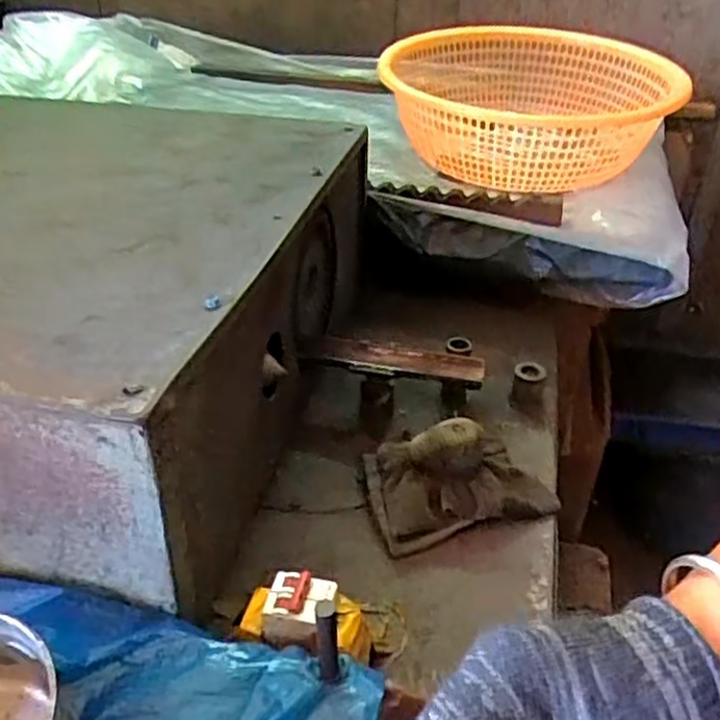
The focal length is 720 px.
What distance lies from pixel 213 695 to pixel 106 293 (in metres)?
0.274

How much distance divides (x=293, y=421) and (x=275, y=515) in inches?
4.45

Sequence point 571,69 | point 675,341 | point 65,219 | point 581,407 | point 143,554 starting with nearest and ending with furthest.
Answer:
point 143,554 < point 65,219 < point 571,69 < point 581,407 < point 675,341

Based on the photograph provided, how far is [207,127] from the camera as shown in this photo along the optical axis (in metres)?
0.802

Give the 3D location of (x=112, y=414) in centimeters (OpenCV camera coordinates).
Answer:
(-13.9, 3.1, 40.6)

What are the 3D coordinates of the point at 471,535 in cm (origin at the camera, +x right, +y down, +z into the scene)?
(9.6, 15.1, 62.0)

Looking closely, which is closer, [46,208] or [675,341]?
[46,208]

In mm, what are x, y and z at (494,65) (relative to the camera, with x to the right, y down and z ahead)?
(217, -474, 1154)

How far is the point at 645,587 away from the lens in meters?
1.398

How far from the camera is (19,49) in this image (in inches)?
45.02

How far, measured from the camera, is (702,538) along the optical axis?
55.04 inches

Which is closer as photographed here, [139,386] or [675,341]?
[139,386]

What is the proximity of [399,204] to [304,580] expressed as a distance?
530mm

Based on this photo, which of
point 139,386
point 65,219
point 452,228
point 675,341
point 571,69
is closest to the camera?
point 139,386

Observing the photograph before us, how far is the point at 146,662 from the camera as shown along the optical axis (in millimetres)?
444

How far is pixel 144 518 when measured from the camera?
17.68 inches

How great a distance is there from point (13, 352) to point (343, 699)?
0.293 meters

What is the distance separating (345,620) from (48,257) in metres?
0.347

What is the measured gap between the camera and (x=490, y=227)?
87.1cm

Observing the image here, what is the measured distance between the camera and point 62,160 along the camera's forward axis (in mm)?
683

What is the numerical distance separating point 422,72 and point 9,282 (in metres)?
0.829

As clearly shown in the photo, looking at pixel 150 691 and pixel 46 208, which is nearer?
pixel 150 691

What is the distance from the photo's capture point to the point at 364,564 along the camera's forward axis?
0.601 m
